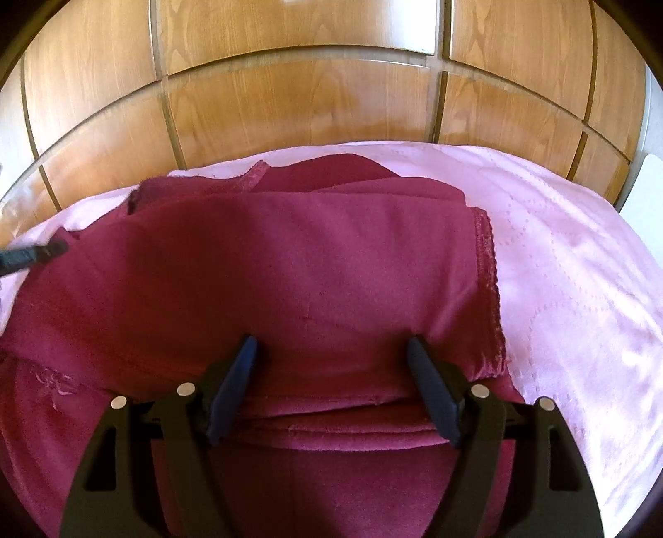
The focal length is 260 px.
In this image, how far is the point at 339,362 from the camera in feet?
0.334

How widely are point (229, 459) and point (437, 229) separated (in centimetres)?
14.7

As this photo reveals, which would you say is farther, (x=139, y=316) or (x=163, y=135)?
(x=163, y=135)

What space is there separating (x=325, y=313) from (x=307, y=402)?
0.039 meters

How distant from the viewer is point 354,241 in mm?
120

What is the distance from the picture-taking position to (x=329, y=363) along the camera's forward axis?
0.334 ft

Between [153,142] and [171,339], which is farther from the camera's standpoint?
[153,142]

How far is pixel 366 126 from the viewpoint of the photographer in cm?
32.5

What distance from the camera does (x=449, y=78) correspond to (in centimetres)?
25.9

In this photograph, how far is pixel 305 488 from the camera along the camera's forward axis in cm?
7.2

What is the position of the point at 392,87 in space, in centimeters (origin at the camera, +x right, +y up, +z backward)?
(8.8, 25.9, -28.0)

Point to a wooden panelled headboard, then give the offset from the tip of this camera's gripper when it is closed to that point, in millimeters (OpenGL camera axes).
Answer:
[311, 104], offset (-27, 270, -167)

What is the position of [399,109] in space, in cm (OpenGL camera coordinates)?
(10.1, 23.8, -30.5)

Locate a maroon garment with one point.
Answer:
[290,269]

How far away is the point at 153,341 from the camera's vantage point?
0.331 ft

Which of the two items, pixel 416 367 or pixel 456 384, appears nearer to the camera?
pixel 456 384

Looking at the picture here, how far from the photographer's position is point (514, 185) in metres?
0.242

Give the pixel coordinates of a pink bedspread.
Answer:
(580, 269)

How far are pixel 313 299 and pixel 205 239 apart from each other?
65mm

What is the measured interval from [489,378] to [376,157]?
25.9cm
